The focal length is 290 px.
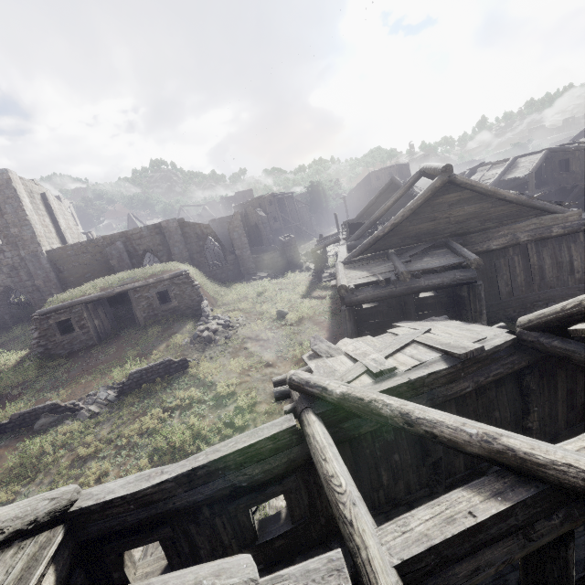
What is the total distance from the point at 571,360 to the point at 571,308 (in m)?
0.94

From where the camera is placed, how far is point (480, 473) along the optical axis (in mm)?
6527

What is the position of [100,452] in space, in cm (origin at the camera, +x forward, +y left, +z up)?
(1035, 681, -564)

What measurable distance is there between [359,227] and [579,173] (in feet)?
62.1

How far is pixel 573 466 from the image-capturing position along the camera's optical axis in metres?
3.01

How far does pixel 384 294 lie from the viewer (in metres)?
10.5

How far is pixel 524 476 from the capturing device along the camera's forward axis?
11.0ft

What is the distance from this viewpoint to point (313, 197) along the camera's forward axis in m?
67.2

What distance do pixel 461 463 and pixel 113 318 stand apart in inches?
742

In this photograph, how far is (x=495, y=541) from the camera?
3.18 m

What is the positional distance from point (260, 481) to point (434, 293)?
33.6 ft

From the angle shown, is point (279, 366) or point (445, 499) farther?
point (279, 366)

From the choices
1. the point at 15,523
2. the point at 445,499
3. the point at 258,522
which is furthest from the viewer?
the point at 258,522

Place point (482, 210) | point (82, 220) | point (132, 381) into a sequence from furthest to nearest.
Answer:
point (82, 220)
point (132, 381)
point (482, 210)

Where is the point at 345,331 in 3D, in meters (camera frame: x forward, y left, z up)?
(11.13, -2.04, -1.48)

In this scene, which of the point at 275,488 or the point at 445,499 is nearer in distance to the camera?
the point at 445,499

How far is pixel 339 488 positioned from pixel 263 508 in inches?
174

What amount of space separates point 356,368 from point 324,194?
64443mm

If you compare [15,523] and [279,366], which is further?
[279,366]

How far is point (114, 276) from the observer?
1873 centimetres

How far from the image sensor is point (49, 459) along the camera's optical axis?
1027cm

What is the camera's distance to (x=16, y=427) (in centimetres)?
1215

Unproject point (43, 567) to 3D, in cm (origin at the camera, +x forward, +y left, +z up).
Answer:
(413, 352, -388)
